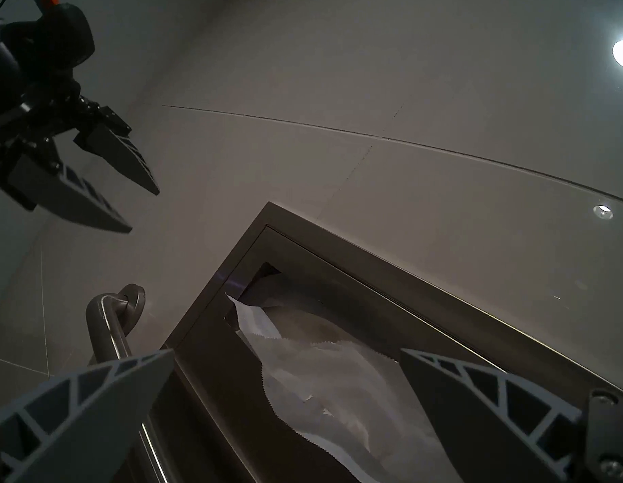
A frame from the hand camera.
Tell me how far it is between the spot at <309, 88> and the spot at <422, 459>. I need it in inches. 18.9
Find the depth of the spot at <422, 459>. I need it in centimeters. 18.3
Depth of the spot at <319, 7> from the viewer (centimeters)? 64.2
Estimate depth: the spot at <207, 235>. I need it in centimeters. 44.7
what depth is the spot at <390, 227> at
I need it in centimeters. 29.7
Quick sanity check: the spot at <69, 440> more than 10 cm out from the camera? No
